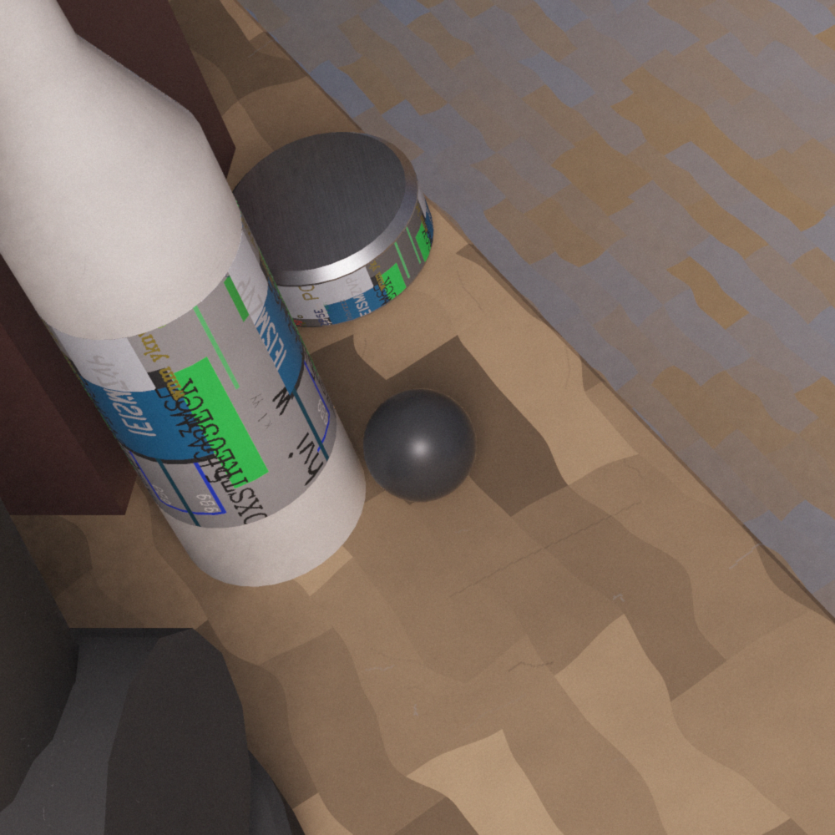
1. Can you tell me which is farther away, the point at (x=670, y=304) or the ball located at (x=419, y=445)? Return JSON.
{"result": "point at (x=670, y=304)"}
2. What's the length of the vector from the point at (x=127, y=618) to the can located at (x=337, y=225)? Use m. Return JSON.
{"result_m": 0.180}
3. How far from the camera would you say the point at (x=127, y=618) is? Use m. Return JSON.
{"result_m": 0.786}
